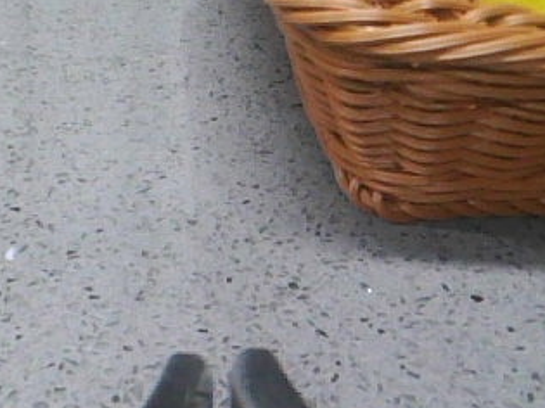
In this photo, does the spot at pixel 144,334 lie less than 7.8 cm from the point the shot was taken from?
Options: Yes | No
No
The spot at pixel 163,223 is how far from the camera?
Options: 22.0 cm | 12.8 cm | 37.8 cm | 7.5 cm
22.0 cm
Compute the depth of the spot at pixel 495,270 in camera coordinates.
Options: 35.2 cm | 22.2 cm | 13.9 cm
22.2 cm
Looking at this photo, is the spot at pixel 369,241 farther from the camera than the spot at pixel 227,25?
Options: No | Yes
No
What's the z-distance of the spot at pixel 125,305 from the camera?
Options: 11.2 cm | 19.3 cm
19.3 cm
